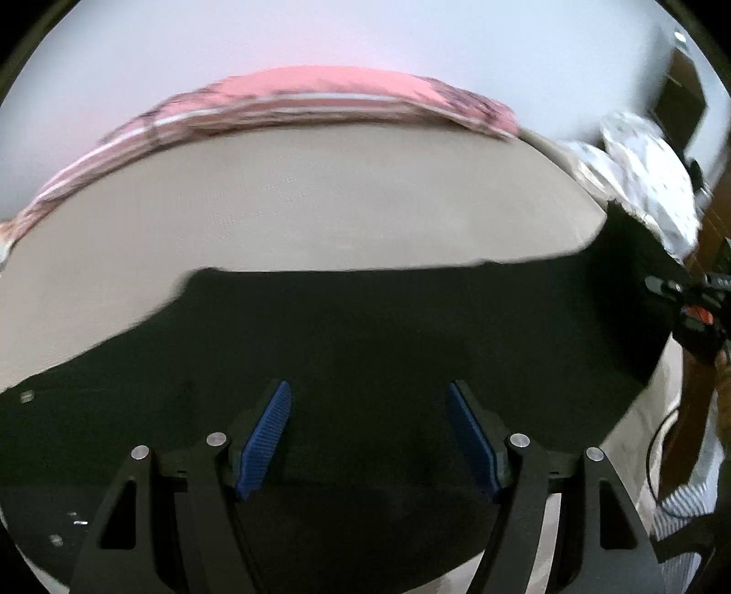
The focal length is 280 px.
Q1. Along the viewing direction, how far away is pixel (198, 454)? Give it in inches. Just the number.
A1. 2.5

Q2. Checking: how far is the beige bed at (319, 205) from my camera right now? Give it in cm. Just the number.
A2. 26.6

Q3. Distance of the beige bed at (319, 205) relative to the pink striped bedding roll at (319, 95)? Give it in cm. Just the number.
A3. 20.7

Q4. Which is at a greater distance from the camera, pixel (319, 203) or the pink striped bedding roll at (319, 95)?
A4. pink striped bedding roll at (319, 95)

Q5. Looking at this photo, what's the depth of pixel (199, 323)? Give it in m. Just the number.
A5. 0.168

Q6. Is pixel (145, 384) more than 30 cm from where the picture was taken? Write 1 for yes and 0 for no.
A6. 0

